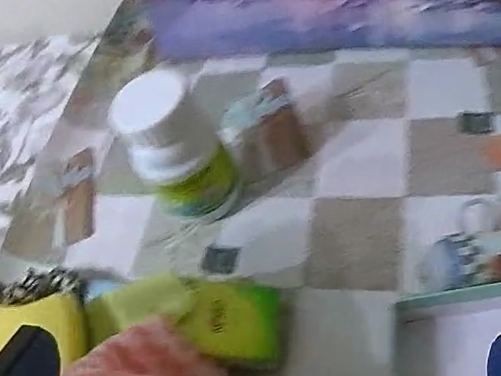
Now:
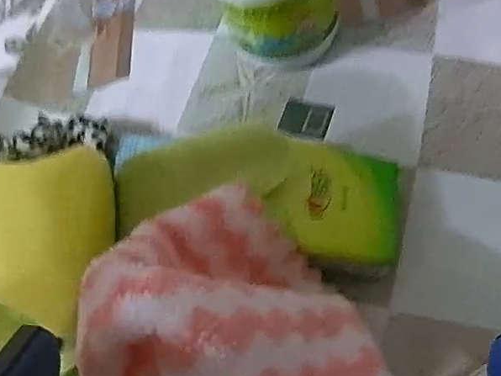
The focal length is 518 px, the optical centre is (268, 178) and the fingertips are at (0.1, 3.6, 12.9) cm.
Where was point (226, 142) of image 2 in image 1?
[153, 286]
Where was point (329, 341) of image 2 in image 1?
out of view
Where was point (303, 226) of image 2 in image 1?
[207, 339]
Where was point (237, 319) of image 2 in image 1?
out of view
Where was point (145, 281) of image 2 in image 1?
out of view
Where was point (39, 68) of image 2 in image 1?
[26, 229]
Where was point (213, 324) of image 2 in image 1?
out of view
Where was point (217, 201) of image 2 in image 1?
[145, 327]
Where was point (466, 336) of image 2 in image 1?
out of view
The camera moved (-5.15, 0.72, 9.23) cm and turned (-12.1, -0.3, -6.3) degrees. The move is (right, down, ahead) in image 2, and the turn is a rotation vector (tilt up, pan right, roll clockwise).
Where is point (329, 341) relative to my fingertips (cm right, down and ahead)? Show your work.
In image 1: out of view, so can't triangulate
Depth ≈ 14.4 cm
Right of the camera ≈ 1.8 cm
Down from the camera ≈ 4.7 cm
From the fingertips = (right, down, depth) - fingertips = (1.8, 4.7, 14.4) - (0.1, 3.6, 12.9) = (1.7, 1.1, 1.5) cm
Is that point where the fingertips would close? maybe
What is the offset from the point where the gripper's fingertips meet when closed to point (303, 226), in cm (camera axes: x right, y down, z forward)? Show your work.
In image 1: (207, 339)
Lens distortion: small
Without the rotation = (207, 339) rotated by (12.1, 0.3, 6.3) degrees = (201, 218)
Disparity in x = 201 - 303 = -102 px
Pixels from centre = 201 - 268 = -67 px
Depth = (focal length × move right - pixels from centre × move ahead) / disparity = (518 × (-5.15) - (-67) × 9.23) / (-102) = (-2667.7 - (-618.41)) / (-102) = -2049.29 / (-102) = 20.1 cm
Right of the camera = (x - centre x) × depth / focal length = (303 - 268) × 20.1 / 518 = 1.4 cm
Down from the camera = (y - centre y) × depth / focal length = (226 - 178) × 20.1 / 518 = 1.9 cm
From the fingertips = (right, down, depth) - fingertips = (1.4, 1.9, 20.1) - (0.1, 3.6, 12.9) = (1.3, -1.7, 7.2) cm
Is that point where the fingertips would close? no
